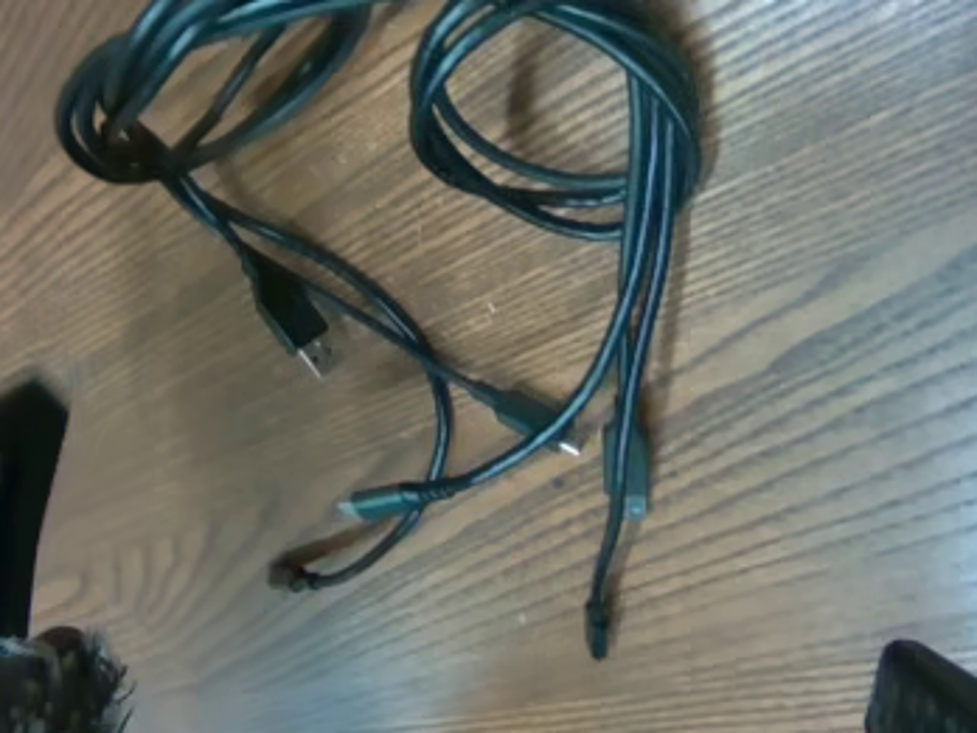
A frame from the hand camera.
**Question:** Q: how far are the fingertips from the plug near [290, 313], in cm?
**Answer:** 25.1

